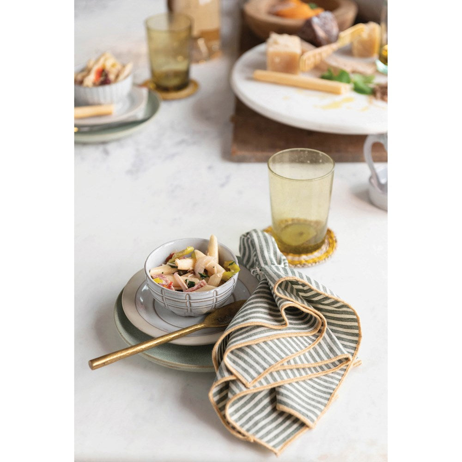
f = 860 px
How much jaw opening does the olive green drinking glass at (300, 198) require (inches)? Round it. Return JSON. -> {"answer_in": 3}
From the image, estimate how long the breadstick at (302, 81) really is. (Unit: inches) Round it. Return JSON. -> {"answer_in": 7}
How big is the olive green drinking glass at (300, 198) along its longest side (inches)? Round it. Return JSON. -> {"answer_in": 5}
